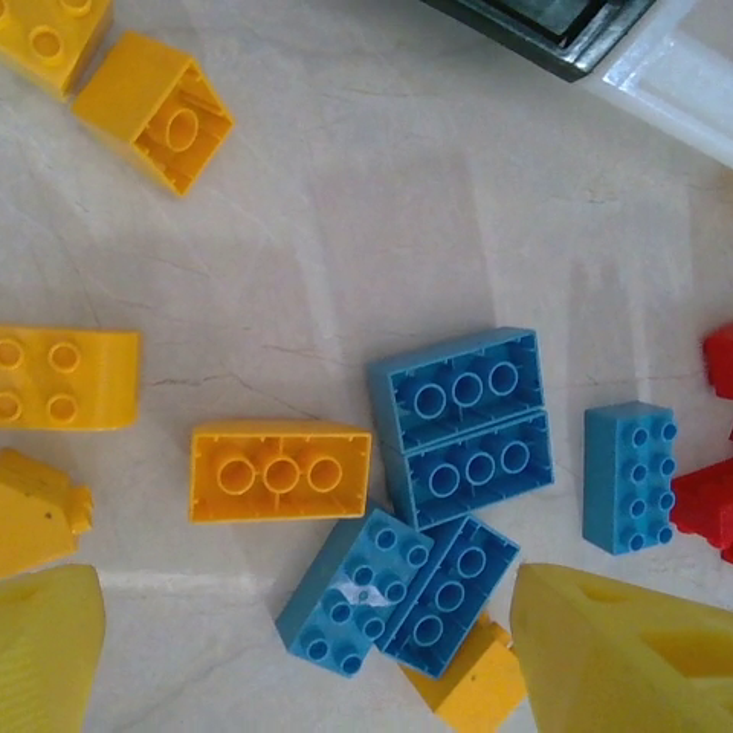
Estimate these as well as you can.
Query: For a grab at the centre of this view, which way would the grab be too far relative to the yellow brick seen at (8, 377), right or left? Answer in JSON.
Result: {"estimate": "right"}
Query: Seen from the reverse side of a transparent slide of this photo, which side of the yellow brick seen at (8, 377) is the small yellow lego seen at (258, 469) on: left or right? Answer in JSON.
Result: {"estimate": "left"}
